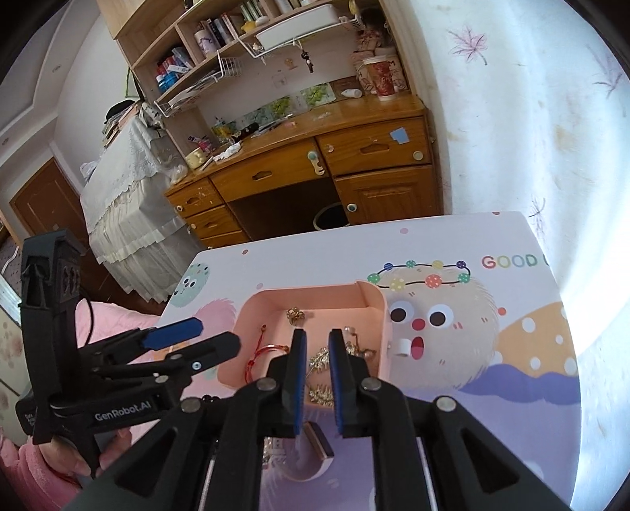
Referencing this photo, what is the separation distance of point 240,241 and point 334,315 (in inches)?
38.34

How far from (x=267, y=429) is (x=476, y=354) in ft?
0.72

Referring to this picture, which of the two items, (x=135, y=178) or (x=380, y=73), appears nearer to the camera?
(x=380, y=73)

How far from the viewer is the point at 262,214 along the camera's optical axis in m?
1.21

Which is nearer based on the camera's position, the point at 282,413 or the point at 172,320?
the point at 282,413

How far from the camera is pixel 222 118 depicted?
4.020 ft

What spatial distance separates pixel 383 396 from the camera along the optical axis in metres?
0.06

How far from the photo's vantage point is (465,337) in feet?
0.67

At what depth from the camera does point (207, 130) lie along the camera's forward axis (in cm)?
125.3

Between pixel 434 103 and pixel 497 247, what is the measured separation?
36.5 cm

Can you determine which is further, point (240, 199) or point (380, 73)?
point (240, 199)

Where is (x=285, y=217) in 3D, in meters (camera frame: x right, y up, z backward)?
(-0.164, 0.215, -1.366)

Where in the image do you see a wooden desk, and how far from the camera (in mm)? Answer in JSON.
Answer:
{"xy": [315, 164], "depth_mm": 777}

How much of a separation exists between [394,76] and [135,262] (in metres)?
1.83

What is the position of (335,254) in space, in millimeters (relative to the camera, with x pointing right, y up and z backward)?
(31, 2, -364)

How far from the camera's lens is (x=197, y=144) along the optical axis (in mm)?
1194

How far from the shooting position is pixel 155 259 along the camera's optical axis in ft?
4.46

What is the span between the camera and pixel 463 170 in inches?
13.32
